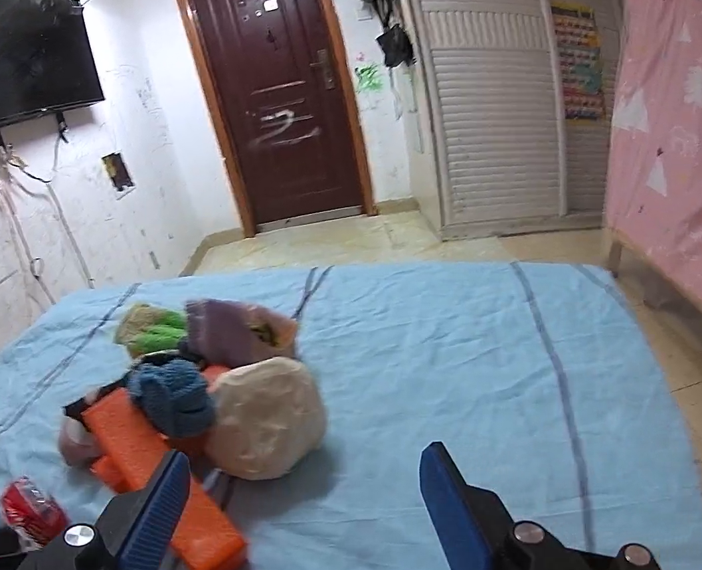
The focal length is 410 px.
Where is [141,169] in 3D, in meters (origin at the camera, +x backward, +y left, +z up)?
(-1.880, 1.067, 0.645)

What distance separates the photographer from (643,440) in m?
0.15

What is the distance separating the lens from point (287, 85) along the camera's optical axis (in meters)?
2.31

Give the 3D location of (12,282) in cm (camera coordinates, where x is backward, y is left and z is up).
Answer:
(-88.6, 97.2, 5.3)

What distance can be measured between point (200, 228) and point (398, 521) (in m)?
2.76

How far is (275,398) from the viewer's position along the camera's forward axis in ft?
0.55

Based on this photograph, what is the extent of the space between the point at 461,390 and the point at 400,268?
143 millimetres

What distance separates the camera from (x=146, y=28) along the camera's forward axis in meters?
1.95

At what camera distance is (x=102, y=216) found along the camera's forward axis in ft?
4.76

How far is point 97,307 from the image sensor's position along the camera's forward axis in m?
0.36

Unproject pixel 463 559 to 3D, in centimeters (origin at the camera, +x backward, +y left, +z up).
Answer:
(-7.3, -2.7, -5.9)

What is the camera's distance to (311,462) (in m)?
0.17

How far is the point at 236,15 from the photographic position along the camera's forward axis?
2050mm

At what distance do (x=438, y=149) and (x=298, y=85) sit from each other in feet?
3.27

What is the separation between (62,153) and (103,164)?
1.009ft

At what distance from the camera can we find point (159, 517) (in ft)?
0.25

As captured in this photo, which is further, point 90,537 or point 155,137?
point 155,137

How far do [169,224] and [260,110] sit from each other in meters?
0.92

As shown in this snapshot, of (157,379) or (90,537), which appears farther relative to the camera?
(157,379)

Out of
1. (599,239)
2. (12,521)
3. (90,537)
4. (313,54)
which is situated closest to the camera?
(90,537)

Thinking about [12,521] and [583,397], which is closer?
[12,521]

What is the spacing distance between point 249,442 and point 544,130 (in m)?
2.26

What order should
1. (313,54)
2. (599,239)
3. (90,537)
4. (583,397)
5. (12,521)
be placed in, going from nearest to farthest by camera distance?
(90,537)
(12,521)
(583,397)
(599,239)
(313,54)
